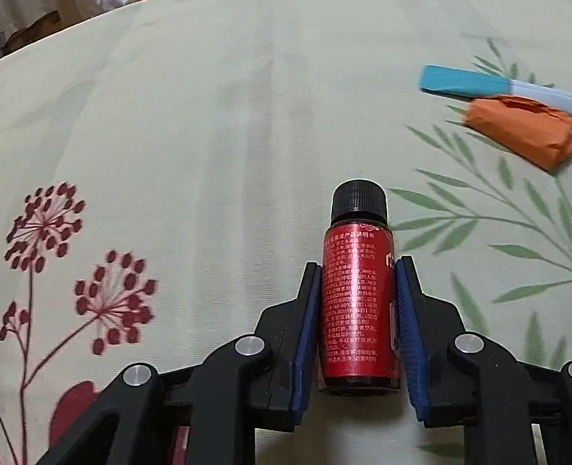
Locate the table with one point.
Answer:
[231, 136]

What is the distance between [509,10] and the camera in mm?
220

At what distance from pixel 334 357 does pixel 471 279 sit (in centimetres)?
6.1

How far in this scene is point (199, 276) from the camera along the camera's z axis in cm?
13.9

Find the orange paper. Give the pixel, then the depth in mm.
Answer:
[521,130], 142 mm

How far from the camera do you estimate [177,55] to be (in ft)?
0.740

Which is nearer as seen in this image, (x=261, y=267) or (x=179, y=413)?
(x=179, y=413)

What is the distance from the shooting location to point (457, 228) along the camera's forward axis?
0.134m

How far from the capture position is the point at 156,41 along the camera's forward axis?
9.50 inches

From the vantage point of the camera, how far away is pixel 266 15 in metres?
0.241

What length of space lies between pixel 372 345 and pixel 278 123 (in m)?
0.119

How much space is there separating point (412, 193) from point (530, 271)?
0.057 meters

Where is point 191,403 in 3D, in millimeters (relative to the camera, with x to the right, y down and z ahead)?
(-21, 36, 72)

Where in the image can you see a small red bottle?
(359, 309)

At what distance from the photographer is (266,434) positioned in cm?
10.6

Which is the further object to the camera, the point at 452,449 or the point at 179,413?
the point at 452,449

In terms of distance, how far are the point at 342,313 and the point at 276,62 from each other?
6.36 inches

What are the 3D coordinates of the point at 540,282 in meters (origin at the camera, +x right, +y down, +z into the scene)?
(0.092, 0.022, 0.115)

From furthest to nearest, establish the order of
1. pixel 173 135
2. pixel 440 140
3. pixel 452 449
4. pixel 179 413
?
1. pixel 173 135
2. pixel 440 140
3. pixel 452 449
4. pixel 179 413

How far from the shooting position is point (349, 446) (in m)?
0.100
